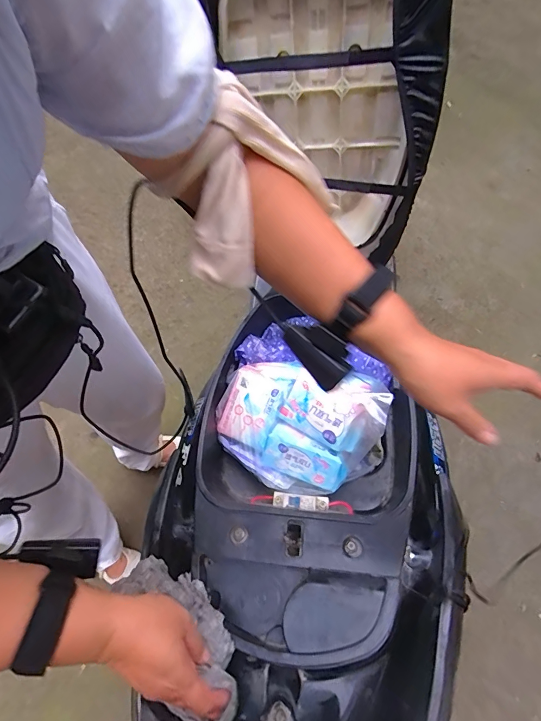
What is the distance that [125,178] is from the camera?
71.37 inches

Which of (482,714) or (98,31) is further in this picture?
(482,714)

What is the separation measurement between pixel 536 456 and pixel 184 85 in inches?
55.74

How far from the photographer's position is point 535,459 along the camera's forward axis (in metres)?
1.220

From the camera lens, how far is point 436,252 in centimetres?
155.0

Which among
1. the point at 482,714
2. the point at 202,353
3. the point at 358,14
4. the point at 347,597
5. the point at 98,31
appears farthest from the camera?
the point at 202,353

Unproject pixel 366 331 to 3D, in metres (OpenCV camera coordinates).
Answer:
(0.080, -0.024, 0.322)

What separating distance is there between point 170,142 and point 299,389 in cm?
39.2

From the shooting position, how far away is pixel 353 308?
31.9 centimetres

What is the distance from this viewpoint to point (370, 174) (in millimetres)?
667

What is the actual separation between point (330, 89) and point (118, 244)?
1.307 m

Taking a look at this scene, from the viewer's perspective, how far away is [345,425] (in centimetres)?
54.8

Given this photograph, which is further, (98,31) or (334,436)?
(334,436)

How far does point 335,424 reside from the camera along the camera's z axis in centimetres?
55.2

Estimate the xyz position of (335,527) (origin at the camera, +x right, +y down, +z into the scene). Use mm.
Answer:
(81, 208, 476)

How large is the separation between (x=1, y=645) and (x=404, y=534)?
407 millimetres

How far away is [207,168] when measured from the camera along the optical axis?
0.297 meters

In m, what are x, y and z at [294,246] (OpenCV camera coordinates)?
(0.019, -0.094, 0.316)

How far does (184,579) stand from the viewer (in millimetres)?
440

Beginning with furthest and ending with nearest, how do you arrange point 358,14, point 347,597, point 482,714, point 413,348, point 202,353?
1. point 202,353
2. point 482,714
3. point 358,14
4. point 347,597
5. point 413,348

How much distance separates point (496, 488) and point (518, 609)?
323 mm

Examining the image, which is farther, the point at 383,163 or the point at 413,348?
the point at 383,163

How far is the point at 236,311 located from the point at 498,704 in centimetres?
135.8
